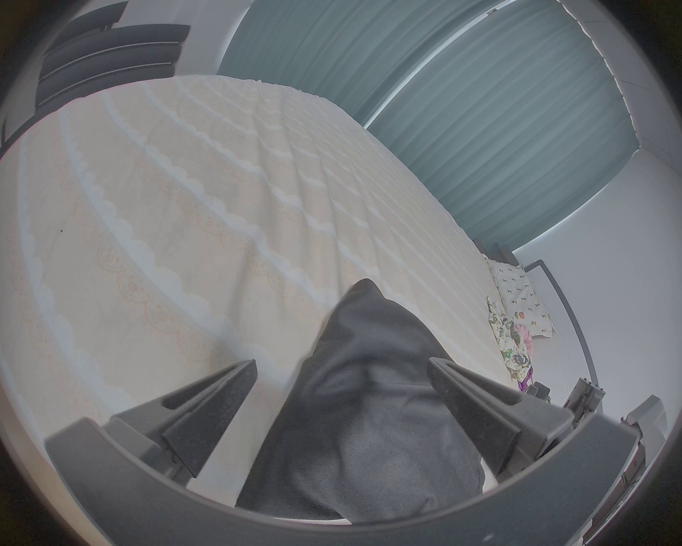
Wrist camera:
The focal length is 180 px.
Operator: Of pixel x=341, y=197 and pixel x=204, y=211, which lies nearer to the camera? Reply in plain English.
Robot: That's pixel x=204, y=211.
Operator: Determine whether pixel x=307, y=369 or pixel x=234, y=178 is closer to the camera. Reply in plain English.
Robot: The nearer one is pixel x=307, y=369.
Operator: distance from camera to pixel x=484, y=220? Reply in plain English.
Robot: Close to 1.382 m.
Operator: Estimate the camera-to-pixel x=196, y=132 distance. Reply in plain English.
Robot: That's 0.161 m.
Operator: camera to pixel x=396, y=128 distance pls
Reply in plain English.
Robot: 1.122 m or so.
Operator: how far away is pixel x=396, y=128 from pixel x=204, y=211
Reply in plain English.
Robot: Just about 1.521 m.
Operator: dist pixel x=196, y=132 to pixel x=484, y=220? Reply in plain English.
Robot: It's about 1.958 m.
